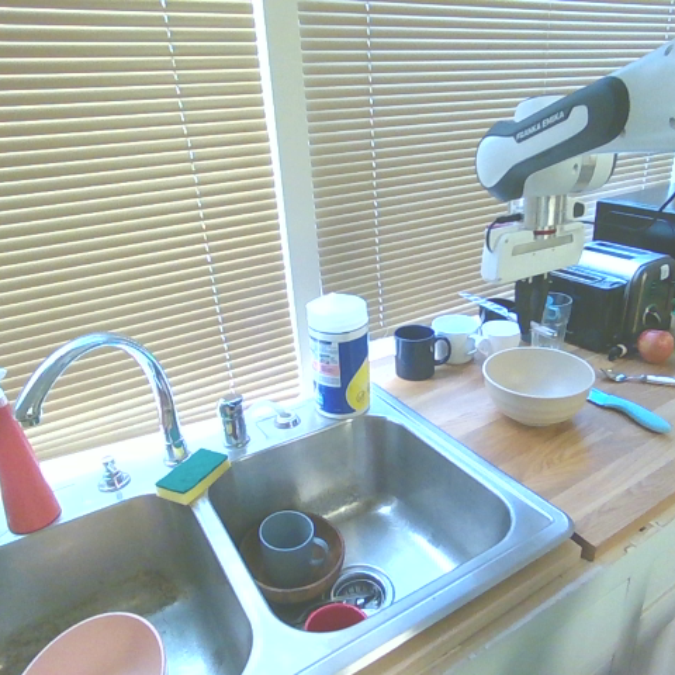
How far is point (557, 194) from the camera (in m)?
0.728
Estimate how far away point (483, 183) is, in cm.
72.1
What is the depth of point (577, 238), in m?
0.886
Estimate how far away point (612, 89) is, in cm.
52.1
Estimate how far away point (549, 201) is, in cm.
79.8
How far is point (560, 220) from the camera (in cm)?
81.5
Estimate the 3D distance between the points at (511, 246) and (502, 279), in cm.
4.9
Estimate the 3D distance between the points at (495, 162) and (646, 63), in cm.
20.4
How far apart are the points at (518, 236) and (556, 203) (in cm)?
7.0
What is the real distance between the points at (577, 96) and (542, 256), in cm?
32.7
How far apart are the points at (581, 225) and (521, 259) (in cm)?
13.0
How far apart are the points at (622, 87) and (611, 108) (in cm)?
2.1
